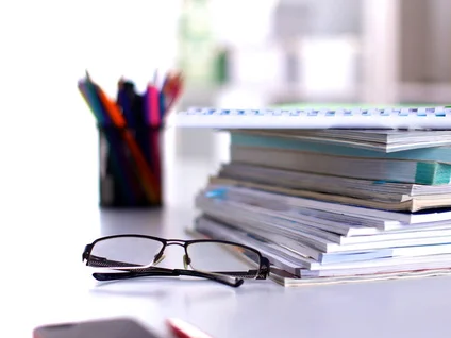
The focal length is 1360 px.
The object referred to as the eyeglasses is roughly 6 inches long.
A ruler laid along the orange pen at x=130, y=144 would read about 6 inches.
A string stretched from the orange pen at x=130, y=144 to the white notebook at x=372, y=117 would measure 18 inches.
